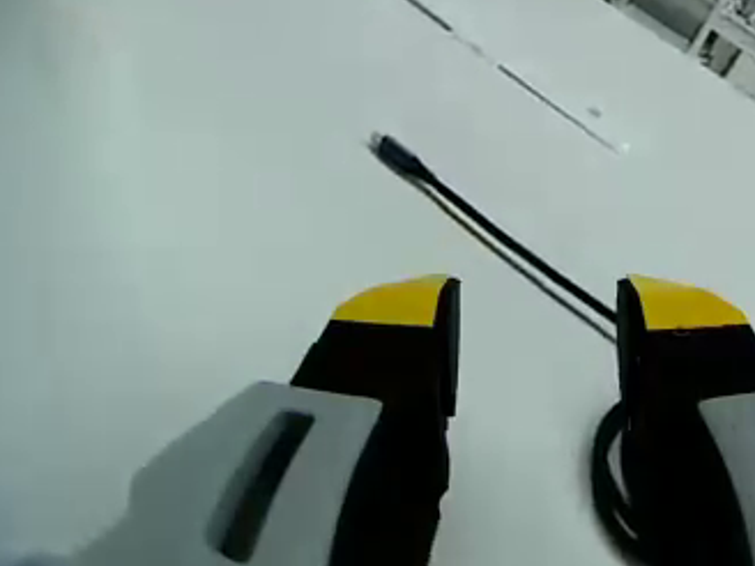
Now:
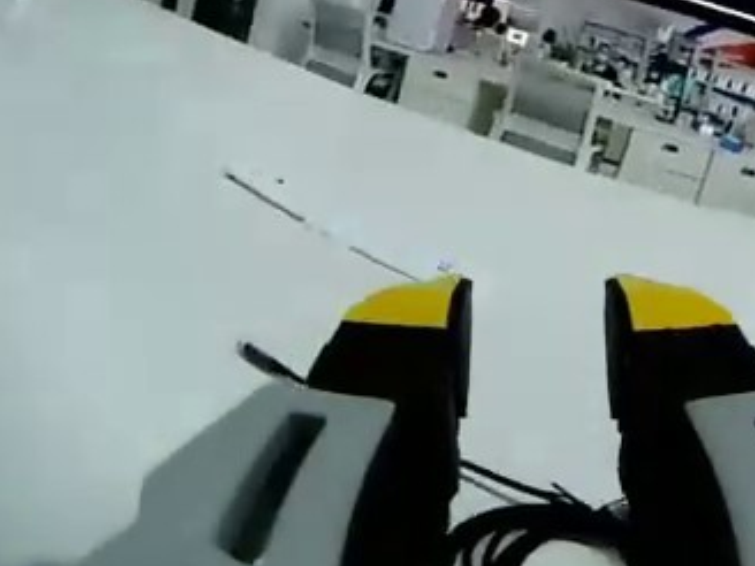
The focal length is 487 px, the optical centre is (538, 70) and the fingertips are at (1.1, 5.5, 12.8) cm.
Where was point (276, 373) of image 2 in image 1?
[412, 175]
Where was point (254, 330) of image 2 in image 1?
[393, 124]
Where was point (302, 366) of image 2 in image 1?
[447, 176]
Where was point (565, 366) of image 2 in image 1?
[689, 236]
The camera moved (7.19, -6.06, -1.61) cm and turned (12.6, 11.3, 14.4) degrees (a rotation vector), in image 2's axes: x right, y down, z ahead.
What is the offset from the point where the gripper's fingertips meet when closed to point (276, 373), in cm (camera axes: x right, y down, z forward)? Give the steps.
In image 1: (412, 175)
Lens distortion: too large to triangulate
Depth ≈ 21.1 cm
Right of the camera ≈ -15.2 cm
Down from the camera ≈ 17.6 cm
From the fingertips = (right, down, depth) - fingertips = (-15.2, 17.6, 21.1) - (1.1, 5.5, 12.8) = (-16.3, 12.1, 8.3) cm
Would closing now pinch that exact spot? no
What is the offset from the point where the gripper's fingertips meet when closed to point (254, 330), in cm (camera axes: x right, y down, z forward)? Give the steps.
In image 1: (393, 124)
Lens distortion: too large to triangulate
Depth ≈ 24.0 cm
Right of the camera ≈ -18.3 cm
Down from the camera ≈ 16.7 cm
From the fingertips = (right, down, depth) - fingertips = (-18.3, 16.7, 24.0) - (1.1, 5.5, 12.8) = (-19.4, 11.2, 11.2) cm
Would closing now pinch that exact spot? no
